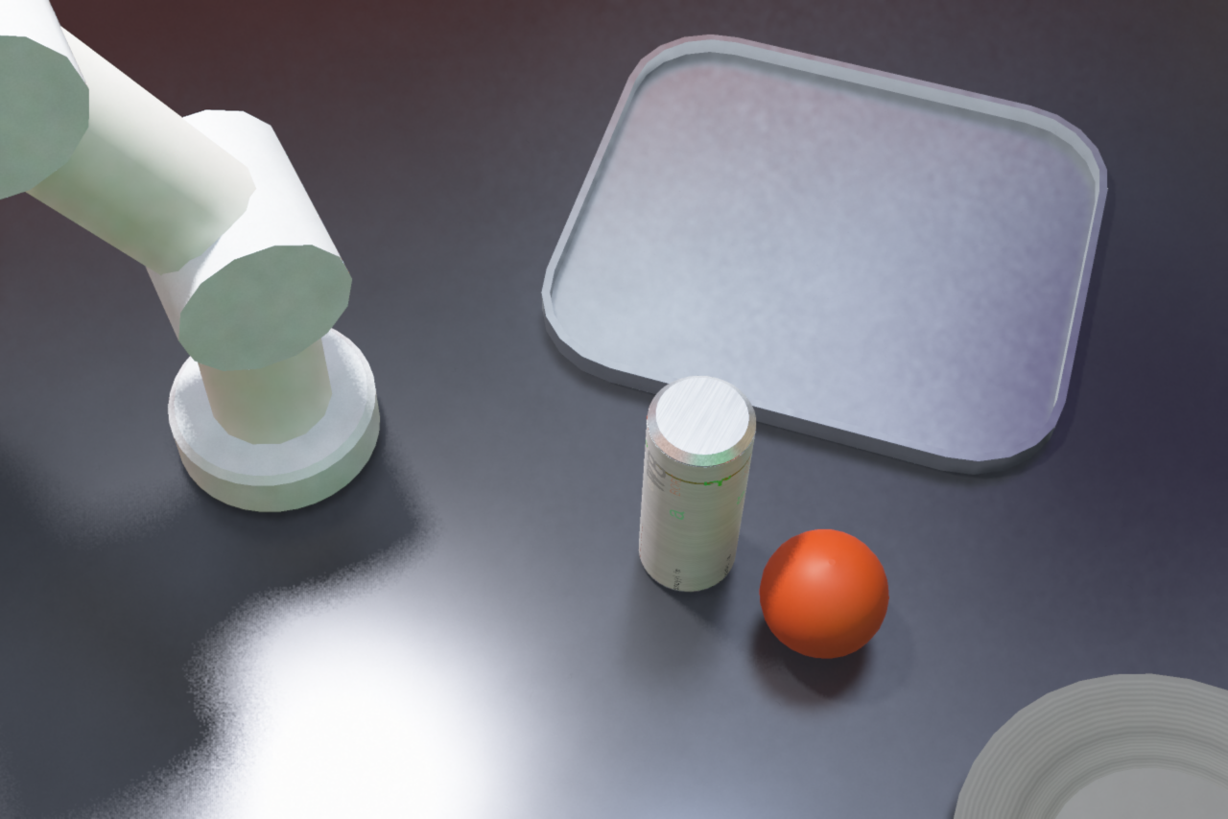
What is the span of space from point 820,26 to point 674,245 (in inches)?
8.82

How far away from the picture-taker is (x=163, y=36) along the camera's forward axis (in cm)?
116.8

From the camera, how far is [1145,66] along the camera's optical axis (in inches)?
46.13

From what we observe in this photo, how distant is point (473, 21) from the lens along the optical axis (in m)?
1.182

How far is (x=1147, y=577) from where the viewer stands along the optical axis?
3.115ft

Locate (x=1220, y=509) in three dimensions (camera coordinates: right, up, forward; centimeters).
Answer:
(34.0, -5.6, 97.5)

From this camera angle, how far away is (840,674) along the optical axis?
91.3 cm

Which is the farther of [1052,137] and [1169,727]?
[1052,137]

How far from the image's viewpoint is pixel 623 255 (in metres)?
1.066

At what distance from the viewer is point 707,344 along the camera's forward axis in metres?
1.029

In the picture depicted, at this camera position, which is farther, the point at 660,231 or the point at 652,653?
the point at 660,231

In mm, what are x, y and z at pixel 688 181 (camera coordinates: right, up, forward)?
(47, 144, 1101)

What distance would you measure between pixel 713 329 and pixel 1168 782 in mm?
359

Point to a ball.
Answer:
(824, 594)

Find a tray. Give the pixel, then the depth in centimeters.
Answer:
(835, 251), 107.1 centimeters

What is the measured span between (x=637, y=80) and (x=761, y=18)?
0.112m

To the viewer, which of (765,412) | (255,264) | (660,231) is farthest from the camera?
(660,231)

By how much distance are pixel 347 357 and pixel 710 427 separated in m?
0.245

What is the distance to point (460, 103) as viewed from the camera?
113.9cm
